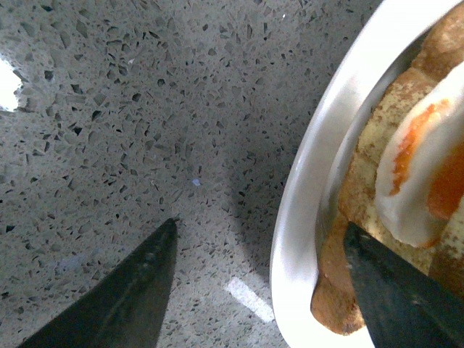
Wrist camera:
Camera distance of the plate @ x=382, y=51? Answer: 7.6cm
Is the plate left or right of the gripper, and by how much? Answer: 2.9cm right
